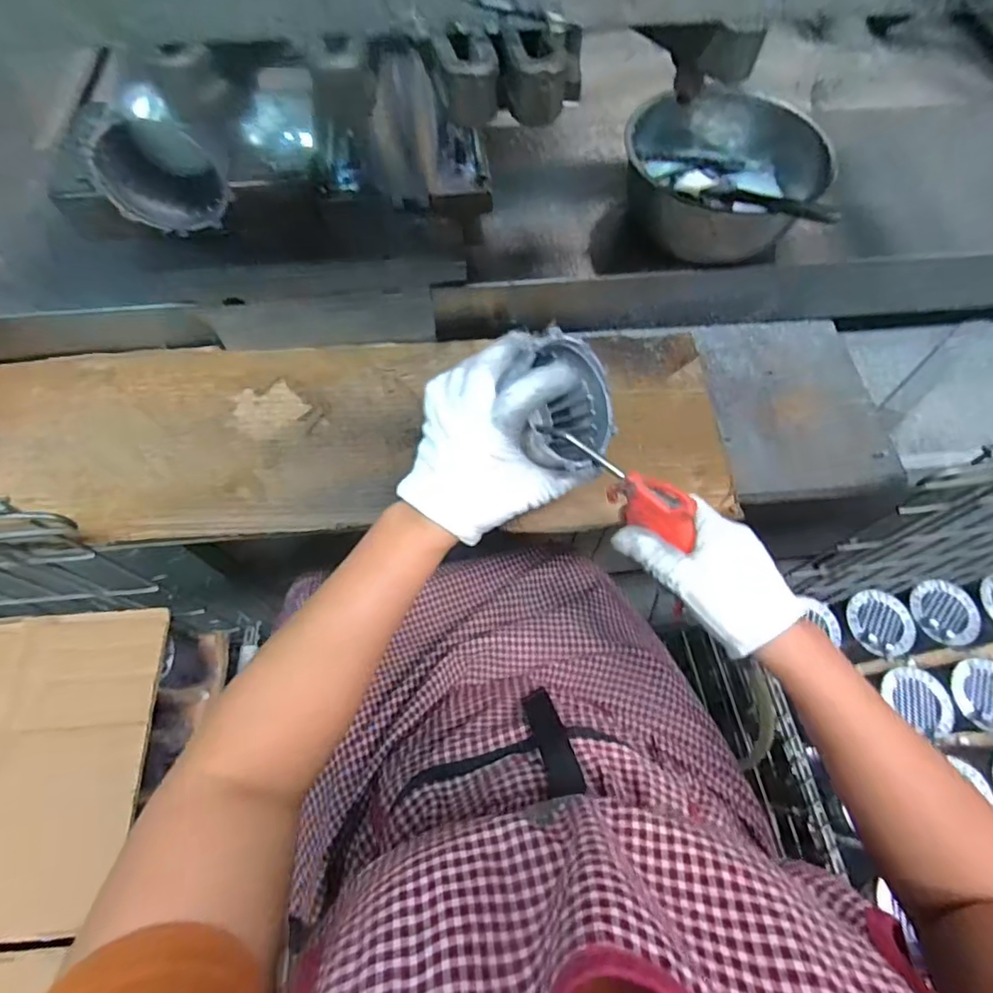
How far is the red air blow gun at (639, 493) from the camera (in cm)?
39.6
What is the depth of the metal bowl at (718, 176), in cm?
54.2
